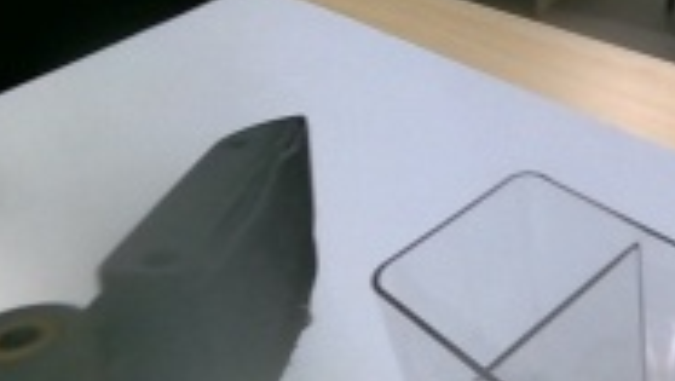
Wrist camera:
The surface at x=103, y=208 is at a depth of 46 centimetres.
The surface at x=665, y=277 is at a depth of 20 centimetres.
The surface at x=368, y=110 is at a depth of 48 centimetres.
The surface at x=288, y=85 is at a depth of 53 centimetres.
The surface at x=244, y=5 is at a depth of 66 centimetres.
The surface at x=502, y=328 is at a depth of 24 centimetres.
